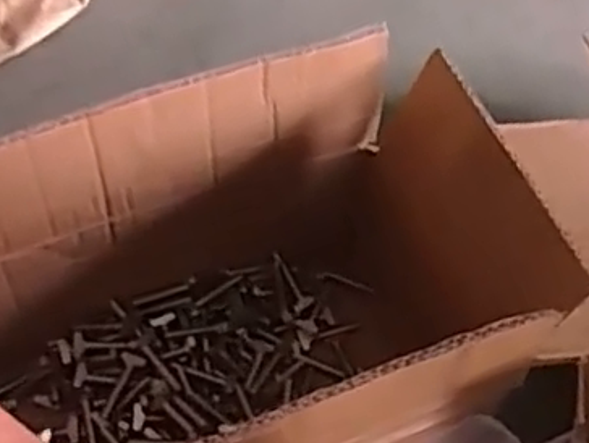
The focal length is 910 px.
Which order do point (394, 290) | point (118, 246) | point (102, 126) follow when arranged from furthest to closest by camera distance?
point (394, 290), point (118, 246), point (102, 126)

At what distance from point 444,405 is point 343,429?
0.262 ft

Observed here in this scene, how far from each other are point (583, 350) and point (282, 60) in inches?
10.77

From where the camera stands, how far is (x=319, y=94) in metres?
0.627

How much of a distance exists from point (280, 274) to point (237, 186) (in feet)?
0.421

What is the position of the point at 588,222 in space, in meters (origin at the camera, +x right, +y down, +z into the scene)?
(0.219, 0.001, 0.668)

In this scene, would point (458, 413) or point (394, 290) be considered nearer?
point (458, 413)

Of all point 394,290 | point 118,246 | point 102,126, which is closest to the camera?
point 102,126

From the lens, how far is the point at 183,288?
767 millimetres

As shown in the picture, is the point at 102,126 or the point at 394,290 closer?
the point at 102,126

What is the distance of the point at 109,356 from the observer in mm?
727

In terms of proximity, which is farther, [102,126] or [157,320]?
[157,320]

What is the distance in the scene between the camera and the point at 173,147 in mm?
616

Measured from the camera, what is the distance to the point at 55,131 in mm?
554

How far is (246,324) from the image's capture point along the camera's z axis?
30.32 inches

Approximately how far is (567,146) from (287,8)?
0.450 m

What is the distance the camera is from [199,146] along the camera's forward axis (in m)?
0.627

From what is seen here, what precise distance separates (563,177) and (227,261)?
283 millimetres

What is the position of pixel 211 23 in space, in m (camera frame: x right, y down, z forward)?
(-0.090, -0.217, 1.017)

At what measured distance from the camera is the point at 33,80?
98.5cm

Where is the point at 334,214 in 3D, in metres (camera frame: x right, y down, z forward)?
(0.034, -0.006, 0.758)

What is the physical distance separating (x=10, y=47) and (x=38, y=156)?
1.473 ft

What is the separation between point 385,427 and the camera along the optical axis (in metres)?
0.551
